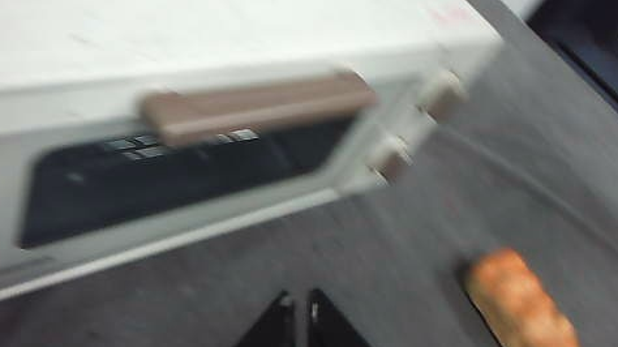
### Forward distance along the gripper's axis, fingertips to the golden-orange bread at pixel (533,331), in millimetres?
304 mm

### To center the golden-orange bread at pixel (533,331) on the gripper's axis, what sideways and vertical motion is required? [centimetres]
Right: 18.9 cm and down: 22.7 cm

